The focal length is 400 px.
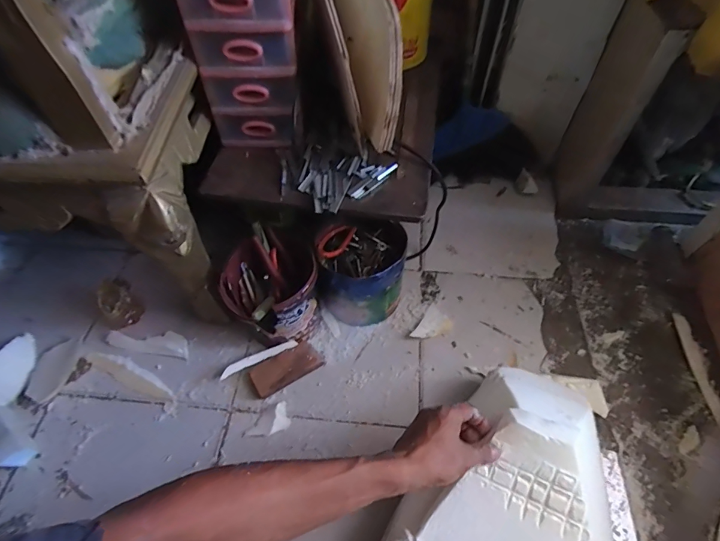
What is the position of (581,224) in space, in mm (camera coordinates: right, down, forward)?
(476, -100, 856)

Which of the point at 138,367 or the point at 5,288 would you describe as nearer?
the point at 138,367

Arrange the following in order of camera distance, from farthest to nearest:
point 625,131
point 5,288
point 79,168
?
point 5,288 → point 625,131 → point 79,168

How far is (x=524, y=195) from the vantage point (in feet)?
2.915

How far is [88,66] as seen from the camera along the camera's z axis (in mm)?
394

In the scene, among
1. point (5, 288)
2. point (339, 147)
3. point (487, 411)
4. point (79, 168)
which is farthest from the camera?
point (5, 288)

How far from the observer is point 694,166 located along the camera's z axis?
2.721ft

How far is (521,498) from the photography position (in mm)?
448

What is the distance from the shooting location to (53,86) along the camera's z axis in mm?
420

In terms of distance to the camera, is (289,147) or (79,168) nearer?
(79,168)

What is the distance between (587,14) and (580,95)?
148mm

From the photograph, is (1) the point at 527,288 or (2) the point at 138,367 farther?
(1) the point at 527,288

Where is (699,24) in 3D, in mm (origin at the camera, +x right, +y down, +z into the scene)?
(475, -342, 557)

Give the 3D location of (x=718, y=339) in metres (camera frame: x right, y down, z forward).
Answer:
(0.611, 0.117, 0.680)

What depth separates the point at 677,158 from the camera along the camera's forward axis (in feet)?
2.687

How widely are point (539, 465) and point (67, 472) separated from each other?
64.2 centimetres

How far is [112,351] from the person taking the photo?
66.4 centimetres

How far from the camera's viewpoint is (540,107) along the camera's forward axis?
822mm

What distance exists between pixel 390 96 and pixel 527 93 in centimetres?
45.5

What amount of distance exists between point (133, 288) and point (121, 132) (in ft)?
1.453

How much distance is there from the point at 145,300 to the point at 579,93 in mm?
943

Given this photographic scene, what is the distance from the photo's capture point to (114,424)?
2.006ft

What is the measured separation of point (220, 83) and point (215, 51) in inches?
1.70
